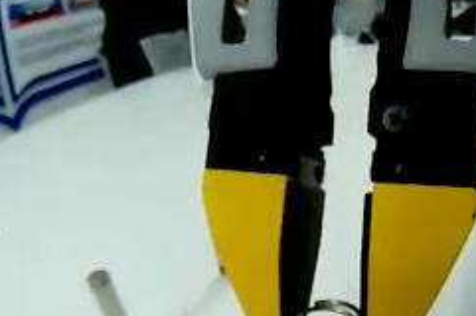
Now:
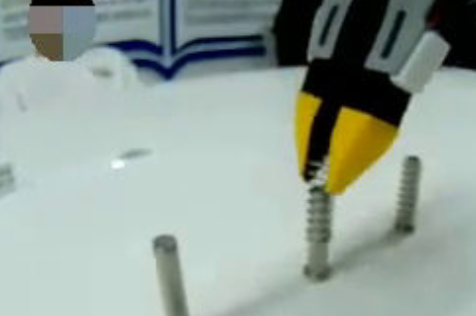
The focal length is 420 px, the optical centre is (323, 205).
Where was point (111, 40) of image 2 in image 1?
out of view
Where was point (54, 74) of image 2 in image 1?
out of view
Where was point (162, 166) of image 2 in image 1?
out of view
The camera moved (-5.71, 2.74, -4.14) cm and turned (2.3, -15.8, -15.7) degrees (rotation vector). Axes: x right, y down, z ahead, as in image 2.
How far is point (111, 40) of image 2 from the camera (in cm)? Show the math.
In image 1: out of view, so can't triangulate
Depth by eye ≈ 184.7 cm
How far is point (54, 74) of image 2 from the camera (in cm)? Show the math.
In image 1: out of view, so can't triangulate
Depth by eye ≈ 103.5 cm
